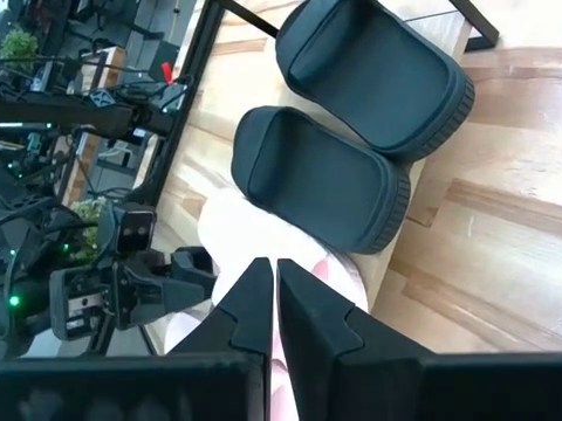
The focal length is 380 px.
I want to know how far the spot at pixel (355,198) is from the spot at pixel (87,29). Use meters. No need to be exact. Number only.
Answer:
4.71
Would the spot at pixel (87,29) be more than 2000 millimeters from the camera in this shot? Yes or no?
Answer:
yes
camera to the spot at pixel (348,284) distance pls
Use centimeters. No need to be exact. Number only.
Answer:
30
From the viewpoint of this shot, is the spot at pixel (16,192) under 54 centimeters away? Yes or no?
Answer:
yes
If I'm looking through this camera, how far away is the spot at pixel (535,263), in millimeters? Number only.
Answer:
256
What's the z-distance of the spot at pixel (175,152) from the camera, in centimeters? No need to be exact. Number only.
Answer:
75
